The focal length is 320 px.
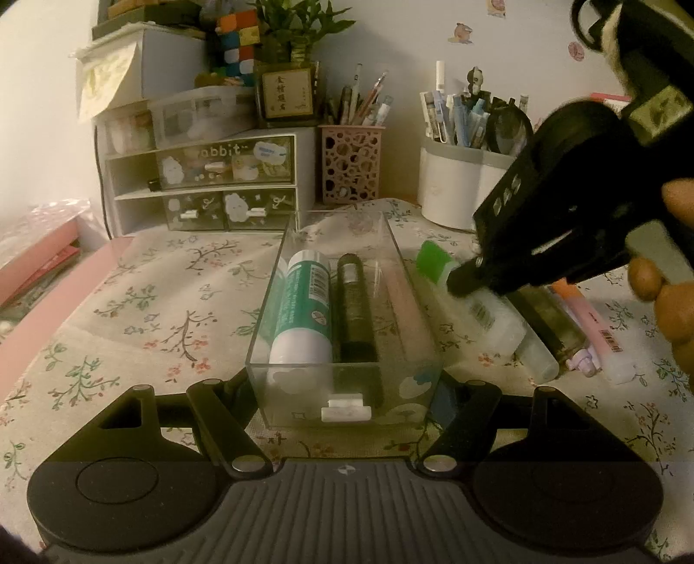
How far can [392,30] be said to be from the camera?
12.23 inches

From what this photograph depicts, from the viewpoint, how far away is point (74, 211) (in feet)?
1.283

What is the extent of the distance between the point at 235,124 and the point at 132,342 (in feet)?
0.760

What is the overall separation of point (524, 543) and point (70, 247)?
0.641m

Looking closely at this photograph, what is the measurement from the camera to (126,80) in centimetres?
17.5

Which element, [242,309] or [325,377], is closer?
[325,377]

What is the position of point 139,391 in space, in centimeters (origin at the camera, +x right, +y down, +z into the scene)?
(-6.2, 2.9, 7.9)

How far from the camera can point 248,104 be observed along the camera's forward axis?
0.299 meters

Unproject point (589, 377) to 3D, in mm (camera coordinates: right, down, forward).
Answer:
(147, 51, 152)

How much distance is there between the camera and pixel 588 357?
0.156 meters

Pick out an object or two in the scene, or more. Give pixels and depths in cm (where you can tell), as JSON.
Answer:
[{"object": "clear plastic tray", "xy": [343, 390]}, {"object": "floral tabletop", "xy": [143, 312], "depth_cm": 19.6}]

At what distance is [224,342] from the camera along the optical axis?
17.5cm

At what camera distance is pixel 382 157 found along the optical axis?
405 mm

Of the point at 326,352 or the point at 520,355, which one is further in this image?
the point at 520,355

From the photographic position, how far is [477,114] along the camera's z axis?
0.840 ft

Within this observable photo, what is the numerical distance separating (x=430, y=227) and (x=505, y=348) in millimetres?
190

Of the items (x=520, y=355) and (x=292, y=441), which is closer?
(x=292, y=441)

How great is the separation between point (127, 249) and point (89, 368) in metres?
0.175
